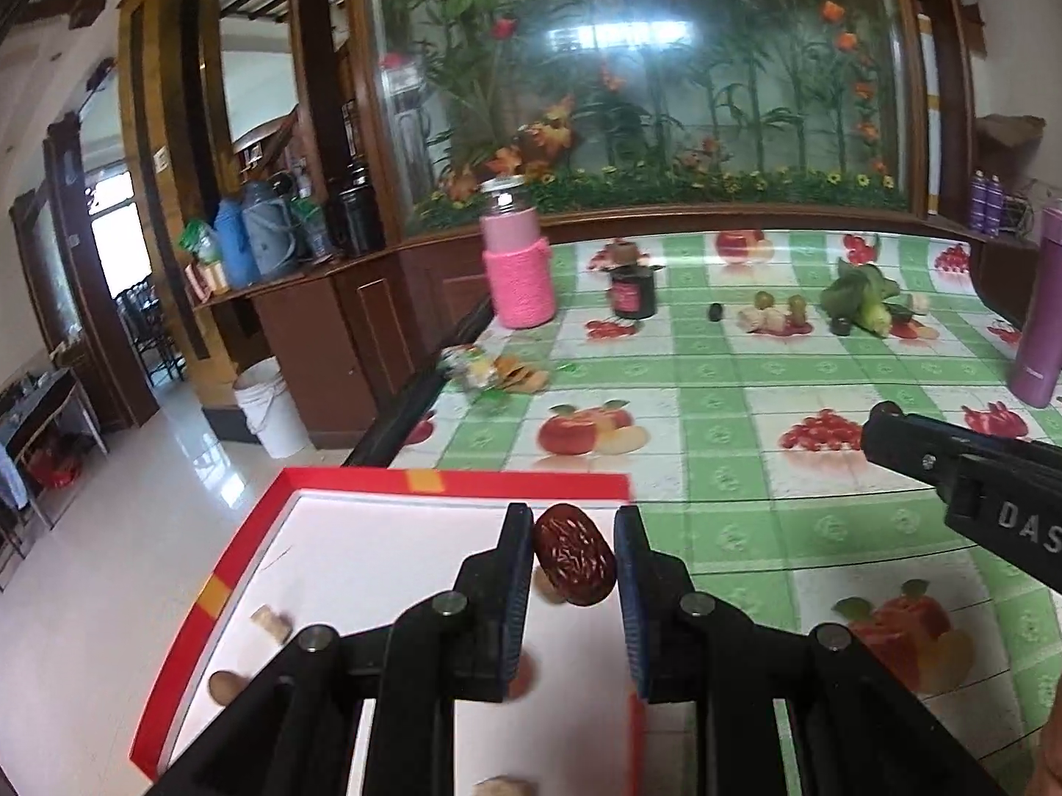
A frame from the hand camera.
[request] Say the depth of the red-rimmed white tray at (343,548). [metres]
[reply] 0.26 m, roughly.
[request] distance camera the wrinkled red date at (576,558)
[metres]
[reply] Depth: 0.11 m.
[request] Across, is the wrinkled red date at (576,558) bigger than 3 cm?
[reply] no
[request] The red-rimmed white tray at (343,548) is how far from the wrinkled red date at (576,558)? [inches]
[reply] Approximately 9 in.
